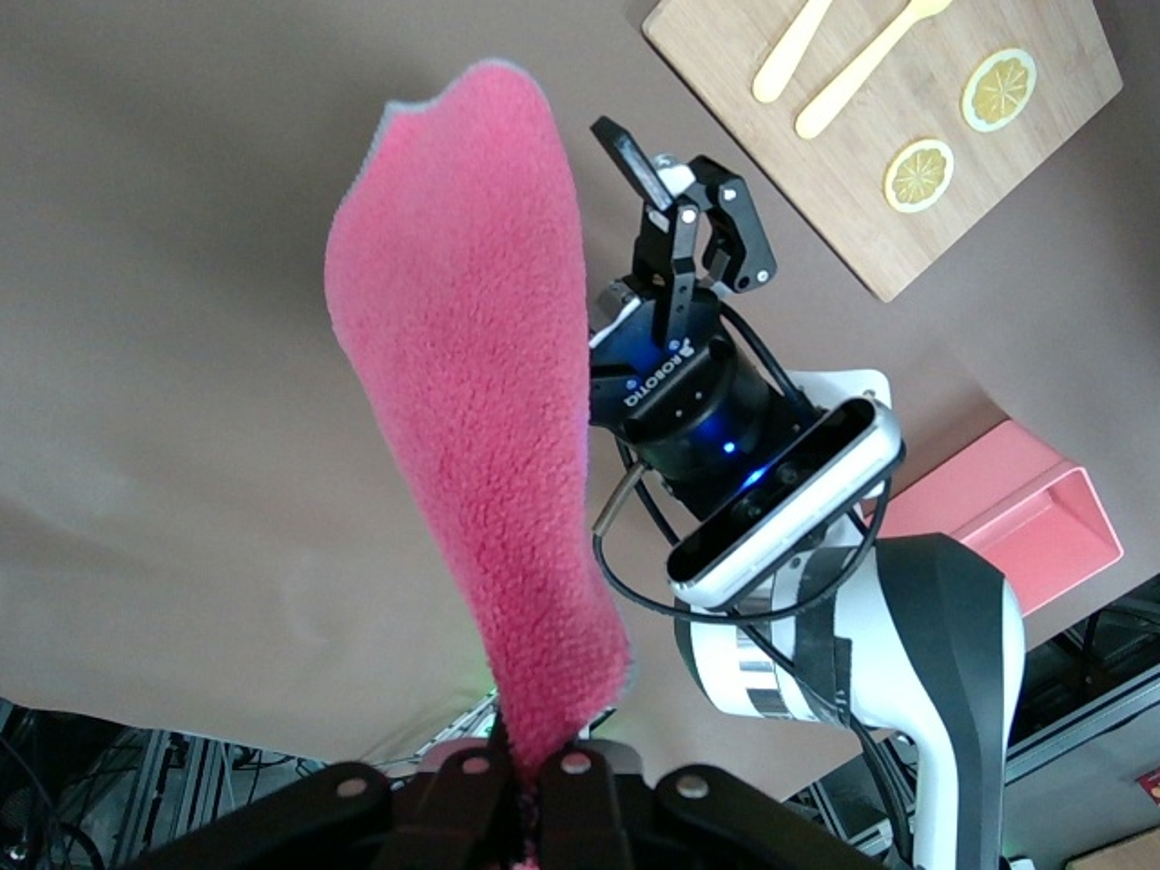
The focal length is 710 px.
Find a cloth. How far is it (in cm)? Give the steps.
Location: (481, 401)
Endpoints: (435, 99), (503, 720)
Span in the image = sqrt((503 - 435)**2 + (720 - 99)**2) = 625 px
Actual span ~ 13.3 cm
Depth = focal length * actual span / span in the image = 710 * 13.3 / 625 = 15.1 cm
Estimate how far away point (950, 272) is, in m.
0.66
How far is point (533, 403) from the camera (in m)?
0.14
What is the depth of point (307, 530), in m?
0.68
